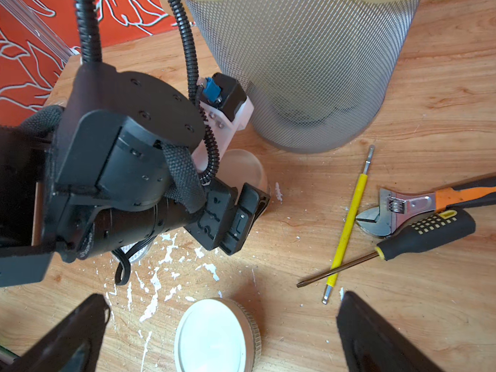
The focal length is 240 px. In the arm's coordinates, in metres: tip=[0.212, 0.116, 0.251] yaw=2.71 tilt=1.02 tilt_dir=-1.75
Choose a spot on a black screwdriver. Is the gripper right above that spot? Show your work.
Black screwdriver: at (449, 225)
Where the gripper would land: (299, 311)
Offset right in the picture ≈ 0.165 m
Offset up in the picture ≈ 0.074 m
Picture right, in the arm's axes = (cos(yaw), sin(yaw)) = (cos(2.71), sin(2.71)) = (-0.908, 0.418)
Picture up, in the arm's axes = (-sin(yaw), cos(yaw)) = (-0.418, -0.908)
Move = offset right × picture right + offset up × picture up = 0.165 × (-0.908, 0.418) + 0.074 × (-0.418, -0.908) = (-0.181, 0.002) m
Target = tip + move = (0.212, 0.116) + (-0.181, 0.002) = (0.031, 0.118) m
Distance to move = √((-0.181)² + 0.002²) = 0.181 m
Lined up (within 0.02 m)? 0.181 ≥ 0.02, so no
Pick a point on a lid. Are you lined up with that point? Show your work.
Lid: at (217, 340)
Where the gripper would land: (299, 311)
Offset right in the picture ≈ -0.074 m
Offset up in the picture ≈ -0.025 m
Picture right, in the arm's axes = (cos(yaw), sin(yaw)) = (cos(2.71), sin(2.71)) = (-0.908, 0.418)
Picture up, in the arm's axes = (-sin(yaw), cos(yaw)) = (-0.418, -0.908)
Move = offset right × picture right + offset up × picture up = -0.074 × (-0.908, 0.418) + (-0.025) × (-0.418, -0.908) = (0.078, -0.008) m
Target = tip + move = (0.212, 0.116) + (0.078, -0.008) = (0.290, 0.108) m
Distance to move = √(0.078² + (-0.008)²) = 0.078 m
Lined up (within 0.02 m)? 0.078 ≥ 0.02, so no
